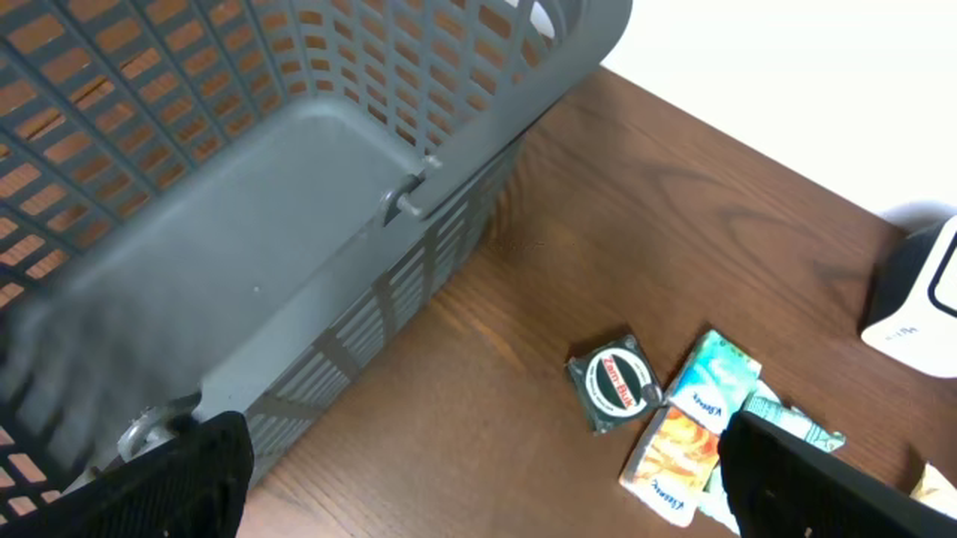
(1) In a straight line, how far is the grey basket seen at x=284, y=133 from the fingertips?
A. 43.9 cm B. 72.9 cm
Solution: A.
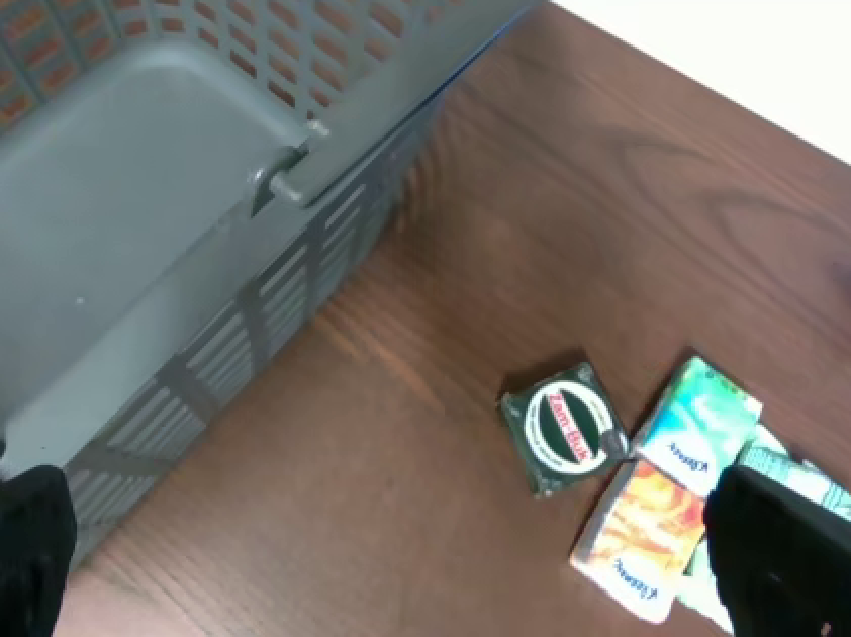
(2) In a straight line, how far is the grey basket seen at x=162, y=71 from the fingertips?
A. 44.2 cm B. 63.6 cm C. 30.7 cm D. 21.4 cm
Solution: A.
